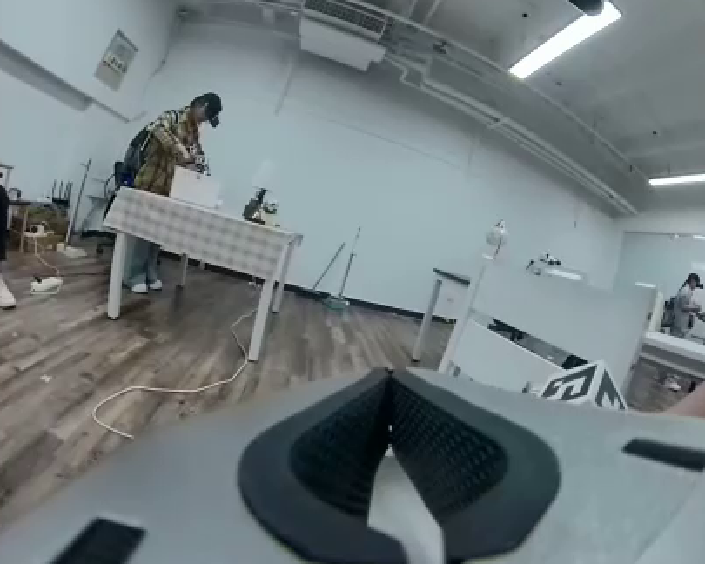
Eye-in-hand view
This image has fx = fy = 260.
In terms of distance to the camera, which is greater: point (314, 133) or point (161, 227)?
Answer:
point (314, 133)
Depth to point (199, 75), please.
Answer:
about 2.45 m
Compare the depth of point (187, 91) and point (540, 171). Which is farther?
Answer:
point (540, 171)
